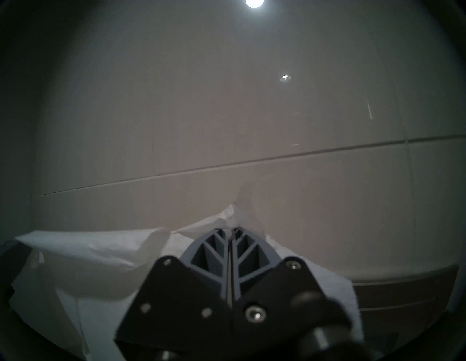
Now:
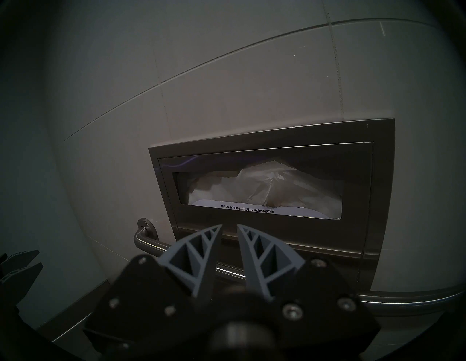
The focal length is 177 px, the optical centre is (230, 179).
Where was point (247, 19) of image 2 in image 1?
[287, 119]
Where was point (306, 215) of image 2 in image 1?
out of view
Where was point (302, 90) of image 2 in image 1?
[364, 232]
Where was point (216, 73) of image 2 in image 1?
[233, 183]
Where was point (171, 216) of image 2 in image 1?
hidden
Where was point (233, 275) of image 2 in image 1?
out of view
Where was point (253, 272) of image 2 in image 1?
on the gripper
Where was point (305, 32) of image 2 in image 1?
[373, 150]
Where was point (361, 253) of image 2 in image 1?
out of view
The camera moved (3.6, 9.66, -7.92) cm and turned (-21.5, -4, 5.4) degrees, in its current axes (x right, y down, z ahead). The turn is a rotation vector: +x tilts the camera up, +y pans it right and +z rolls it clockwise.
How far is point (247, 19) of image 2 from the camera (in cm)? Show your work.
Match in image 1: (287, 119)
Lens distortion: too large to triangulate
Depth by eye: about 21.4 cm
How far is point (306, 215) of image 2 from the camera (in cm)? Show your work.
Match in image 1: out of view, so can't triangulate
Depth by eye: about 26.7 cm
